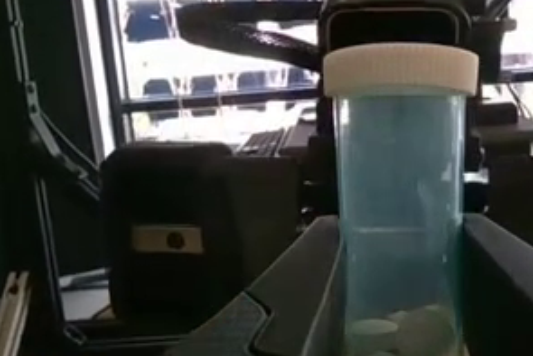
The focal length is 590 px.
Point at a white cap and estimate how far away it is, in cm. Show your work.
Pixel: (364, 67)
Endpoints: (324, 70), (477, 68)
Size in pixels = √((477 − 324)² + (70 − 68)²) = 153 px
Real size ≈ 2.6 cm
Distance from the camera = focal length × real size ÷ size in pixels = 590 × 2.6 ÷ 153 = 10.0 cm
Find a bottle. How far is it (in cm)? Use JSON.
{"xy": [400, 85], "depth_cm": 9.6}
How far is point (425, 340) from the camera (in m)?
0.098
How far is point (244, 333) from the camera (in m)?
0.064
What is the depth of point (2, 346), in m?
0.543
